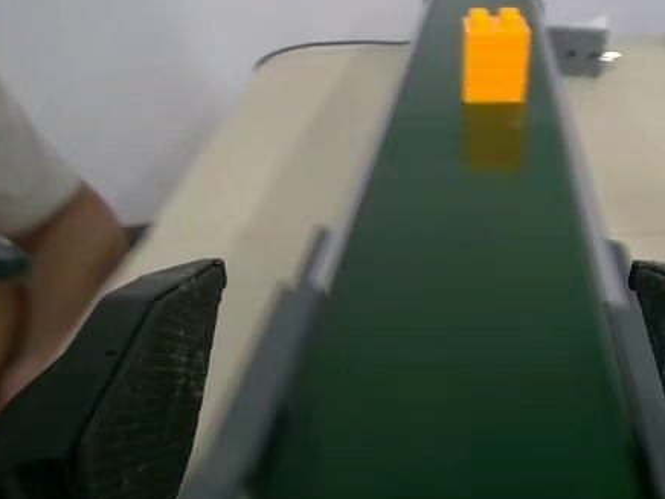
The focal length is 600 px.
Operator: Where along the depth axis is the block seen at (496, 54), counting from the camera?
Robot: 268 millimetres
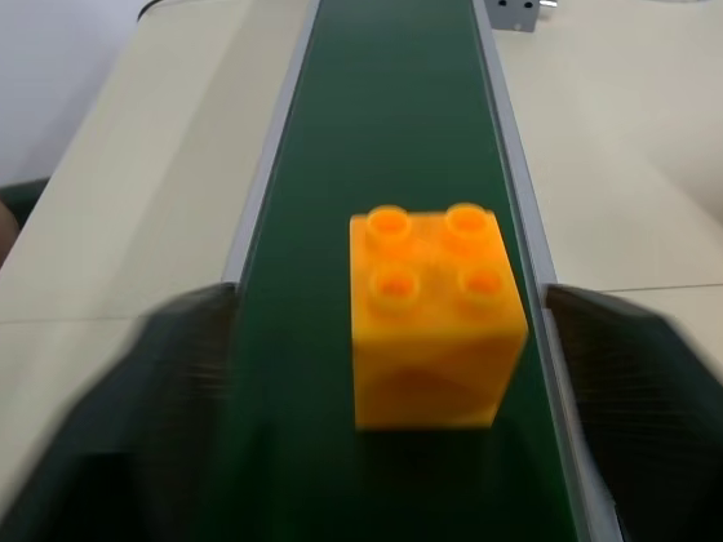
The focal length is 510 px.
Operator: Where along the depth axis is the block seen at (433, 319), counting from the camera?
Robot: 87 millimetres
